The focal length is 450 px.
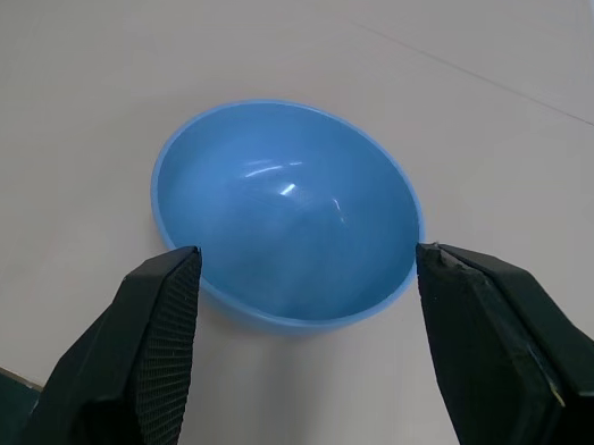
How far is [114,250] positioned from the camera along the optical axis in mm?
226

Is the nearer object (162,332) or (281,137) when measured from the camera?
(162,332)

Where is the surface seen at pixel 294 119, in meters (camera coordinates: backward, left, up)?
(-0.246, 0.001, 0.057)

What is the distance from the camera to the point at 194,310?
3.79 inches

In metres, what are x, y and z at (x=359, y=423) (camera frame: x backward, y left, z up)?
(-0.206, -0.028, -0.091)

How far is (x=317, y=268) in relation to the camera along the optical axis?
0.792 feet

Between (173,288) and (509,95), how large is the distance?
0.446 metres

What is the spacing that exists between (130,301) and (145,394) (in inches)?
0.63

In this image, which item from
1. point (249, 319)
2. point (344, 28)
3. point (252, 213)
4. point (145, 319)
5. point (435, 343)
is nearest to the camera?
point (145, 319)

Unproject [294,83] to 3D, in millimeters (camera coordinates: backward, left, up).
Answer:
(-353, 2, 110)

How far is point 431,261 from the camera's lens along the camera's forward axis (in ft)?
0.314

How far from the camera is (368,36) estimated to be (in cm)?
43.0

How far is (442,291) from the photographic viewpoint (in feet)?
0.286

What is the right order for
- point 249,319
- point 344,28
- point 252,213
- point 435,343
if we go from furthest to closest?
point 344,28, point 252,213, point 249,319, point 435,343

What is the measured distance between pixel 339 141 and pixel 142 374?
0.208 meters

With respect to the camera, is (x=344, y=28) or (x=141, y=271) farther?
(x=344, y=28)

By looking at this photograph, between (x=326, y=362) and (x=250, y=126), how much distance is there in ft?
0.419

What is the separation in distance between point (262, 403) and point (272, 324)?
50 mm

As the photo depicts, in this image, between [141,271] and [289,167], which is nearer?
[141,271]

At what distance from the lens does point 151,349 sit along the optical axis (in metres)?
0.065

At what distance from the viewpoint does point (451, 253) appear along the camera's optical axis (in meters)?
0.091

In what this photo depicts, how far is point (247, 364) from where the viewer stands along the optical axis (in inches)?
8.20
